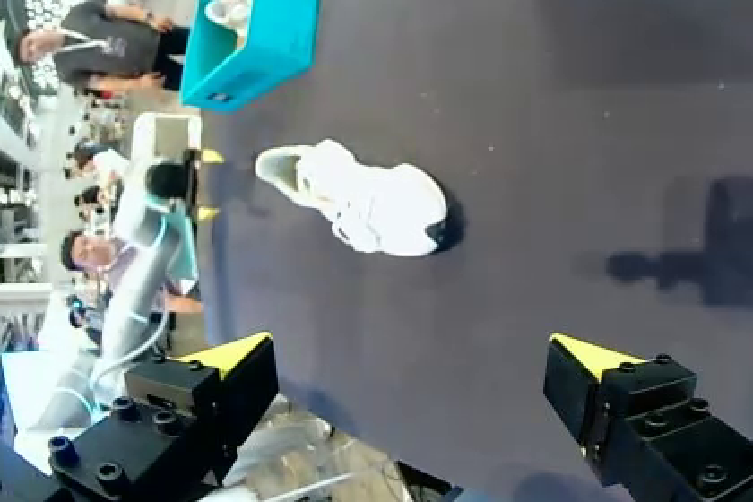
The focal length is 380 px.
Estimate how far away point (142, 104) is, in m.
5.367
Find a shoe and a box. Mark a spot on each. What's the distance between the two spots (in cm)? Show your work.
Shoe: pixel (384, 210), depth ≈ 40.6 cm
Box: pixel (226, 77), depth ≈ 63.5 cm
Offset across the image ≈ 41.1 cm
Depth offset = 63.5 − 40.6 = 22.9 cm
Distance = √(offset across the image² + depth offset²) = √(41.1² + 22.9²) = 47.0 cm
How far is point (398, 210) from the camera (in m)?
0.404
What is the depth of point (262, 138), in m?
0.733
